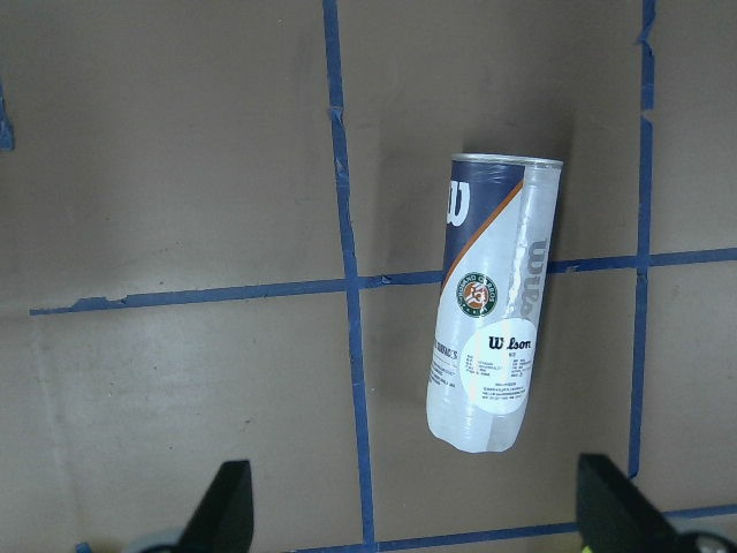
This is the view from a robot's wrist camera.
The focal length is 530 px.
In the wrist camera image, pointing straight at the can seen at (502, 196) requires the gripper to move up.
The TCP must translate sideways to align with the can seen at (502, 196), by 7.3 cm right.
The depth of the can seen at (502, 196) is 34.9 cm.
